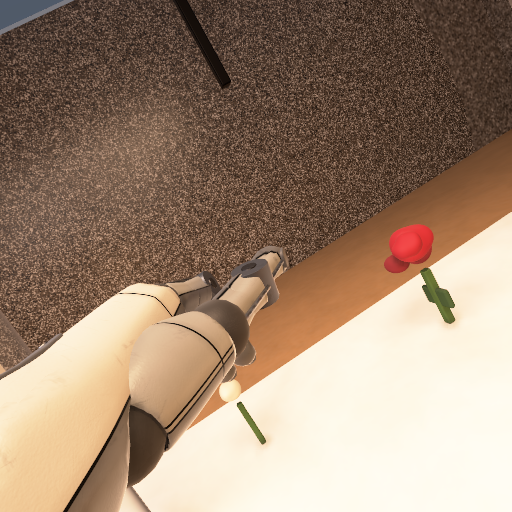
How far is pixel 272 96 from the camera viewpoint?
5.307 metres

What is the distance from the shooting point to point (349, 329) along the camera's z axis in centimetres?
131.0

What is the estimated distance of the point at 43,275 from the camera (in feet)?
15.964

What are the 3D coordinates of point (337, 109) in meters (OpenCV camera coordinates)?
(1.250, -2.246, 5.520)

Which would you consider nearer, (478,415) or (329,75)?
(478,415)

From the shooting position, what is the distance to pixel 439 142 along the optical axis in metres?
5.909

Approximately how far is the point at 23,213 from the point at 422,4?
263.74 inches

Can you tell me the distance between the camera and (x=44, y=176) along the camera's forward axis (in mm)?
4780

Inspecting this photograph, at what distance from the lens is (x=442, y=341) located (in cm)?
98.1

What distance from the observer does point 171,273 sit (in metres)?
5.202

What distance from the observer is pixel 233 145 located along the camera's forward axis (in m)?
5.246

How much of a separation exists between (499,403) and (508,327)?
25.5 centimetres

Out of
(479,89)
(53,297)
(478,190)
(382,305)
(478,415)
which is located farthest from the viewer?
(479,89)

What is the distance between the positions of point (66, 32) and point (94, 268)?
10.230ft

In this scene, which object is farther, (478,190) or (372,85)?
(372,85)

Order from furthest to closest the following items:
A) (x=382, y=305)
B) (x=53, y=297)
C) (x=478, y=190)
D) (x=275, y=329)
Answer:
(x=53, y=297) → (x=478, y=190) → (x=275, y=329) → (x=382, y=305)

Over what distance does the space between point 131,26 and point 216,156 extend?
2.025 metres

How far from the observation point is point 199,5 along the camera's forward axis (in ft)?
16.442

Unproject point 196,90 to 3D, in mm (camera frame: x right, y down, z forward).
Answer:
(-841, -2338, 5086)

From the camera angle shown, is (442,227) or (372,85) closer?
(442,227)

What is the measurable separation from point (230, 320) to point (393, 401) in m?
0.896

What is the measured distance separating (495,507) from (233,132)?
5.204m

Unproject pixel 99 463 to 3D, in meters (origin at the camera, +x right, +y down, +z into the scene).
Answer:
(-0.031, 0.041, 0.071)
